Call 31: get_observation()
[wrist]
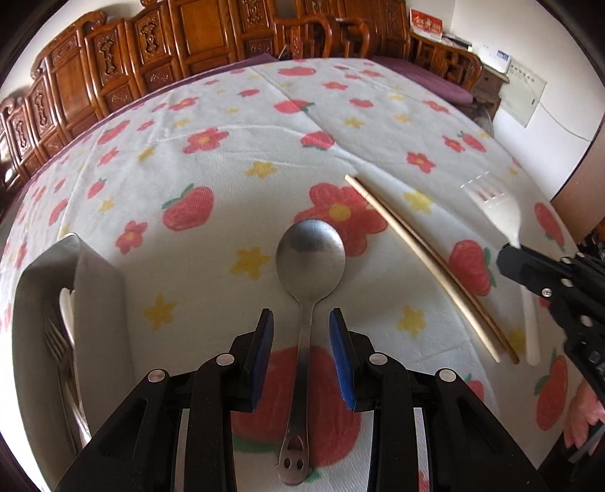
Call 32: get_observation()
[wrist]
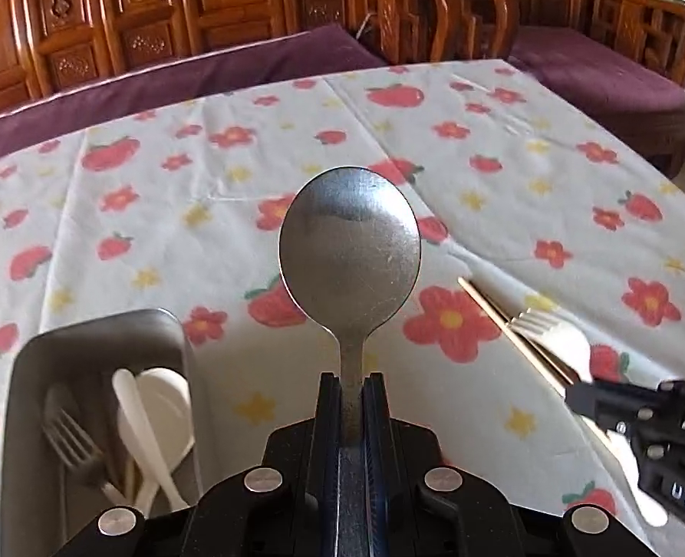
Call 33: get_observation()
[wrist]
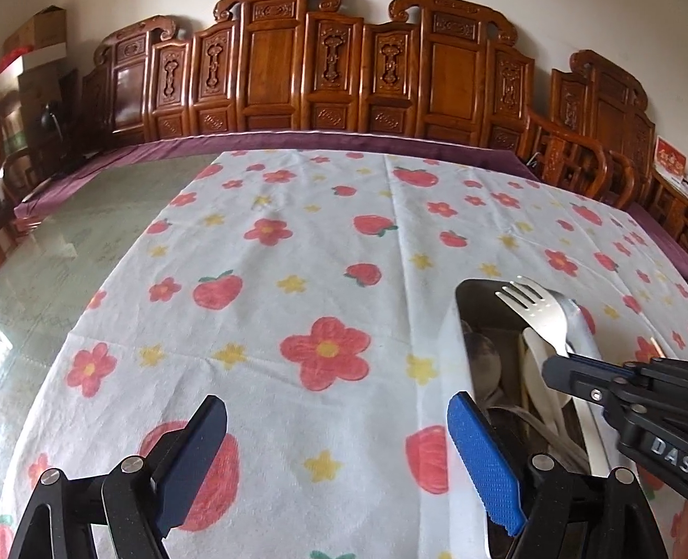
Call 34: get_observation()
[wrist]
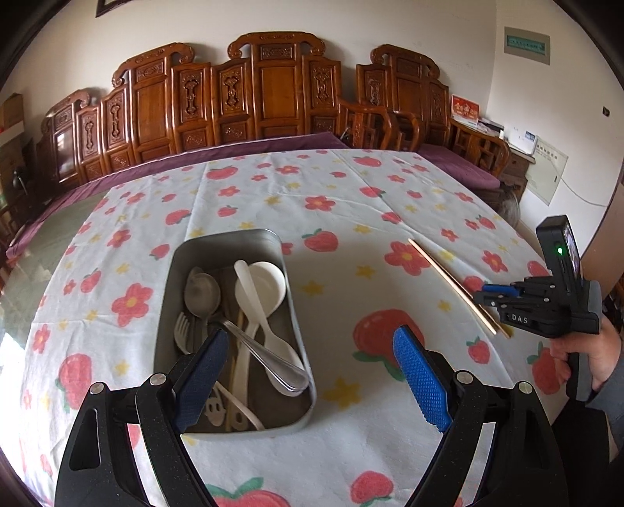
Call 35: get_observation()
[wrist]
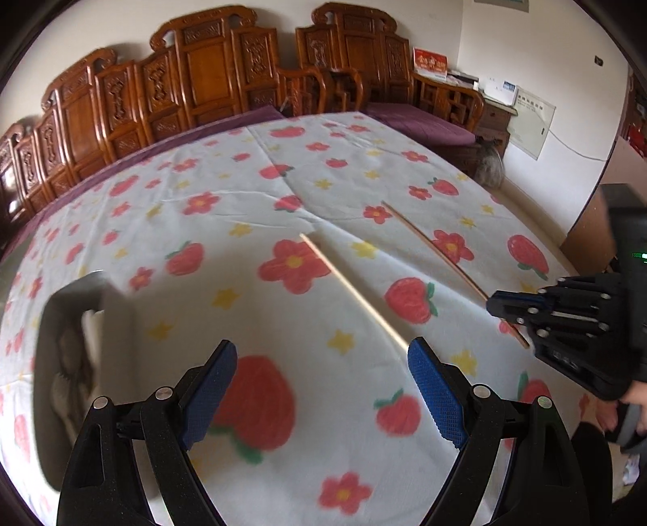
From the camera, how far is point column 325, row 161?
~0.383 meters

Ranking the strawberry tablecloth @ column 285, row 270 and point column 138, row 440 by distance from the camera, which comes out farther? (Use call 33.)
The strawberry tablecloth @ column 285, row 270

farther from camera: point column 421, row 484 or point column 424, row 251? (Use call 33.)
Point column 424, row 251

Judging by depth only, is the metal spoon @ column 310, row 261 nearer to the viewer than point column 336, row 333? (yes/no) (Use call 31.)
No

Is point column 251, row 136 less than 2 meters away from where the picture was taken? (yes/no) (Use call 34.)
Yes

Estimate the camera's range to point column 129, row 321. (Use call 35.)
~0.183 meters

